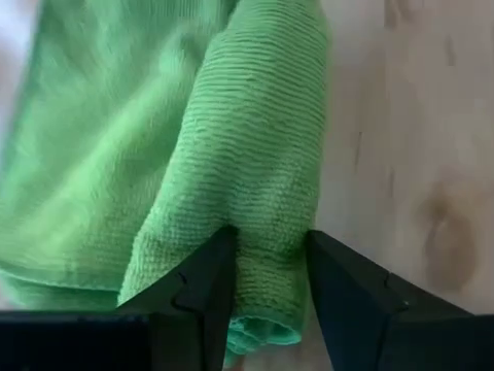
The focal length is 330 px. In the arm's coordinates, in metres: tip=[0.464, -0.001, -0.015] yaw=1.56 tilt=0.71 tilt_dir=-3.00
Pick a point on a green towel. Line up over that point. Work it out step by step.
Green towel: pixel (163, 149)
Spot straight below the gripper: (277, 246)
Offset right in the picture ≈ -0.045 m
Offset up in the picture ≈ 0.042 m
Picture right, in the arm's axes = (cos(yaw), sin(yaw)) = (cos(1.56), sin(1.56)) = (0.011, 1.000)
Picture up, in the arm's axes = (-sin(yaw), cos(yaw)) = (-1.000, 0.011)
Move = offset right · picture right + offset up · picture up = -0.045 · (0.011, 1.000) + 0.042 · (-1.000, 0.011) = (-0.042, -0.045) m
New position = tip + move = (0.464, -0.001) + (-0.042, -0.045) = (0.422, -0.046) m
Length of the move = √((-0.042)² + (-0.045)²) = 0.062 m
Lined up before the move (within 0.02 m)? 0.062 ≥ 0.02, so no
